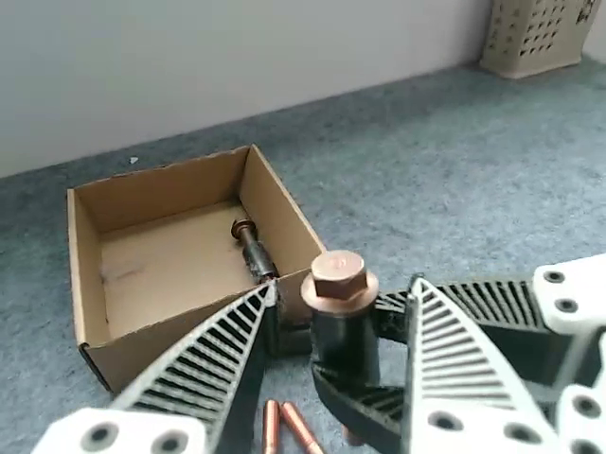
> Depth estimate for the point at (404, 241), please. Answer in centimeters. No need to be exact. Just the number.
35
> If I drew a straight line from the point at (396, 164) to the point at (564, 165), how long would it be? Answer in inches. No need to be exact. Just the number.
7
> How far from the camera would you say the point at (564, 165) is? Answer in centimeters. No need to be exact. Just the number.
43
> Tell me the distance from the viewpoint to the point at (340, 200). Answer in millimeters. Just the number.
395
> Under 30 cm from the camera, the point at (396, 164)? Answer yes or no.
No
